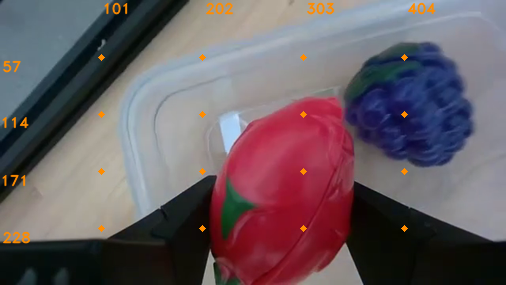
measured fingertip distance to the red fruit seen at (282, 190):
1.5 in
